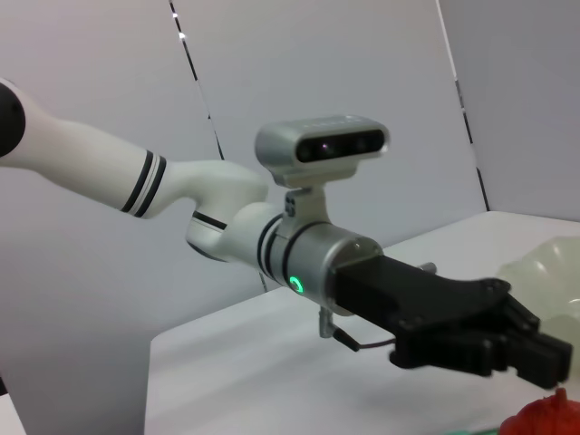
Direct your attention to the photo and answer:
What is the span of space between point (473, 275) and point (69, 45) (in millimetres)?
634

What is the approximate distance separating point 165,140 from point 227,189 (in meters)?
0.391

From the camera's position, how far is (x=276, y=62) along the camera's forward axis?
0.853m

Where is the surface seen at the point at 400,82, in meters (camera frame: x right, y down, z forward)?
(0.168, -0.220, 0.892)

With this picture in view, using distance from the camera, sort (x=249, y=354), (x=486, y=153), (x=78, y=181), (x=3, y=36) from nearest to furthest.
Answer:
(x=78, y=181)
(x=249, y=354)
(x=3, y=36)
(x=486, y=153)

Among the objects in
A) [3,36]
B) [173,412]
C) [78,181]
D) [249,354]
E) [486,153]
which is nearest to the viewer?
[78,181]

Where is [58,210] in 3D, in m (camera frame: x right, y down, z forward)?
(-0.337, -0.011, 0.784)

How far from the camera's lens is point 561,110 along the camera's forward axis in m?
0.713

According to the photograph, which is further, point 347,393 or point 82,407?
point 82,407

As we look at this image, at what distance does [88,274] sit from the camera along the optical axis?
2.631 ft

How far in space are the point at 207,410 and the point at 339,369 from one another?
13.4 cm

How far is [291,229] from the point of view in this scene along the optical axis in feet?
1.300

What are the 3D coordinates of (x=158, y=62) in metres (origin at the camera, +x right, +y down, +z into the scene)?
(-0.204, -0.232, 0.818)

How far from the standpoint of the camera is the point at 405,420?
0.423m

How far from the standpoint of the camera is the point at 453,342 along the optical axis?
0.295 m

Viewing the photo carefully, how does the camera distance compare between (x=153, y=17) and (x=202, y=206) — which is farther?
(x=153, y=17)

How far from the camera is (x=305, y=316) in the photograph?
2.313ft

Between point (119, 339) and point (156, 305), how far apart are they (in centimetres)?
7.2

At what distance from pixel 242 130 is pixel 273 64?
0.111 meters

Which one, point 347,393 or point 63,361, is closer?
point 347,393

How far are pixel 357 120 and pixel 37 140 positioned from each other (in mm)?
237

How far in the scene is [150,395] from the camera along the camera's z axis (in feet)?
2.008

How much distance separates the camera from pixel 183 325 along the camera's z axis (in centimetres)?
81.8
